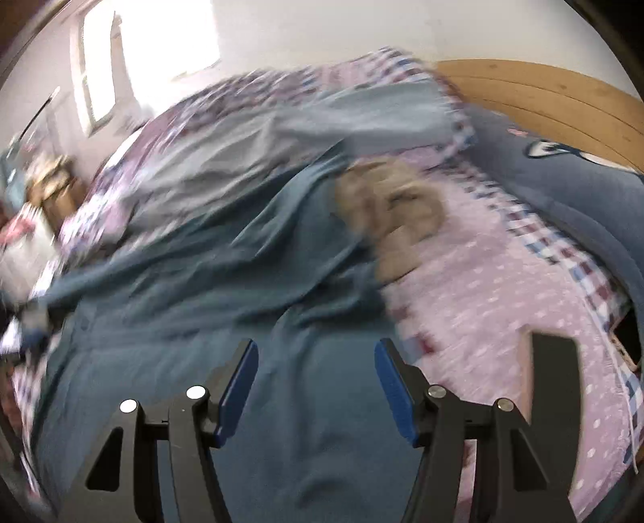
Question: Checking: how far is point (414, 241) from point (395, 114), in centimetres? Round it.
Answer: ~39 centimetres

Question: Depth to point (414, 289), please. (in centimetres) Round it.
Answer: Around 25 centimetres.

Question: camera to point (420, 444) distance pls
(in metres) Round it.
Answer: Its depth is about 0.06 metres.

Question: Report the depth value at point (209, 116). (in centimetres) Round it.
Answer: That's 63 centimetres.

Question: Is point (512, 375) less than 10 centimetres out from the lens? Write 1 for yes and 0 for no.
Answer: 0

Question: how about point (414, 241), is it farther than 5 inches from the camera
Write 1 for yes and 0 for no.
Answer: 1

